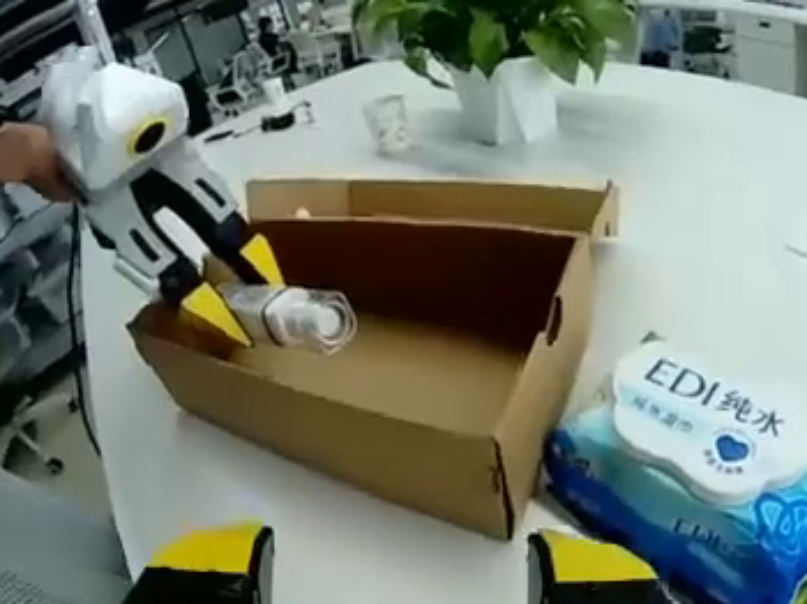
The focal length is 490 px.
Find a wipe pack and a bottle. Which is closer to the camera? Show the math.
Wipe pack: at (692, 464), depth ≈ 16.4 cm
Bottle: at (277, 314), depth ≈ 25.5 cm
Depths: 16.4 < 25.5
Closer: wipe pack
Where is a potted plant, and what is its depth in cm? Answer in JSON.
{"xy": [508, 14], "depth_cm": 51.6}
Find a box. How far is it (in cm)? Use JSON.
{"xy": [462, 277], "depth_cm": 33.8}
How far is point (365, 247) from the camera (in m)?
0.37
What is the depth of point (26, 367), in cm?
175.2
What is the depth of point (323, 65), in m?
5.01
